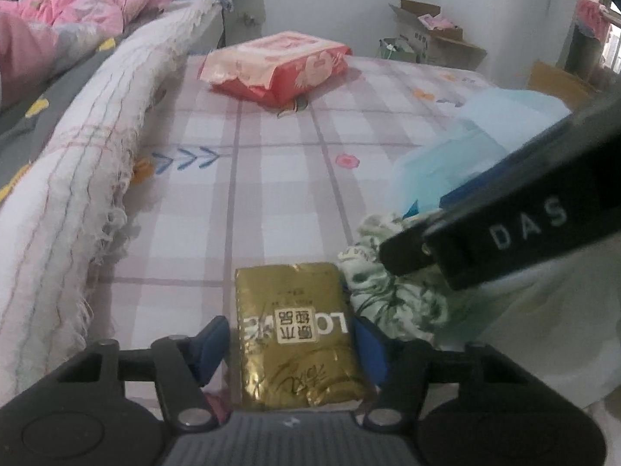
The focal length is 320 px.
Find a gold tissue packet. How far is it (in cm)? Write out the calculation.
Location: (298, 353)
Edge pixels: (240, 339), (349, 333)
Apparent size = sqrt((349 - 240)^2 + (339 - 333)^2) = 109 px
Real size: about 4.6 cm
Depth = focal length * real size / apparent size = 320 * 4.6 / 109 = 13.5 cm
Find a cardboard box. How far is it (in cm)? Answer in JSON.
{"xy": [435, 46], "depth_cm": 127.3}
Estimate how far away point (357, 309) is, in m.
0.145
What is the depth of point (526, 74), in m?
1.136
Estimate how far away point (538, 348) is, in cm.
11.1
